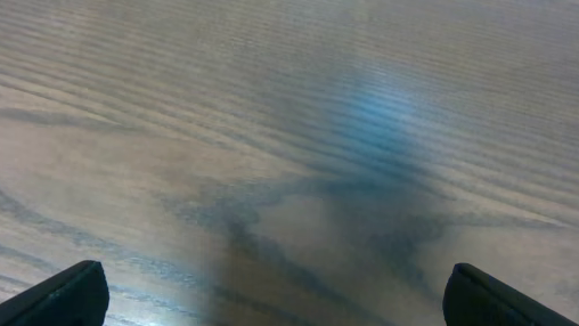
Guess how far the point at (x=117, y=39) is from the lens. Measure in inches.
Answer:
About 9.4 in.
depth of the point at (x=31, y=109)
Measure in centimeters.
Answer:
About 21.4 cm.
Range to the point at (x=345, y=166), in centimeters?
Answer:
About 21.8 cm.
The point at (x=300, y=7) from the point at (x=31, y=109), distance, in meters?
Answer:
About 0.188 m.
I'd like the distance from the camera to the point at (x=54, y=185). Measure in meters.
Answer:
About 0.199 m.
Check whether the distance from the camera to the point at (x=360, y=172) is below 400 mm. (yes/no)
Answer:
Yes.
